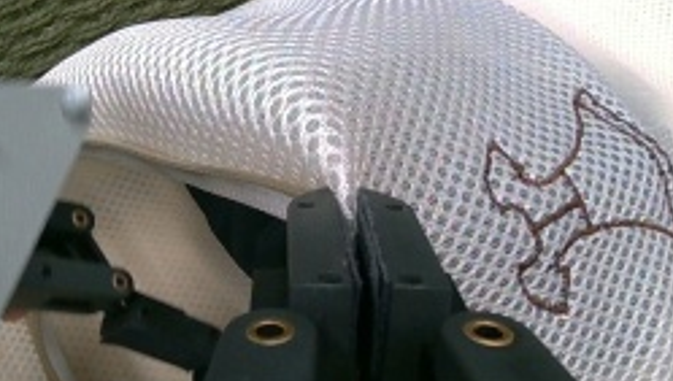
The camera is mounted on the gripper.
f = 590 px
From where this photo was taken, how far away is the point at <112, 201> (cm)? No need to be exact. About 18 cm
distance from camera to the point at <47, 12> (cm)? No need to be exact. About 23 cm
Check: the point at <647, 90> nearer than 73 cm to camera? Yes
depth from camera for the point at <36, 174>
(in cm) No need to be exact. About 11 cm
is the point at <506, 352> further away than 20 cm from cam No
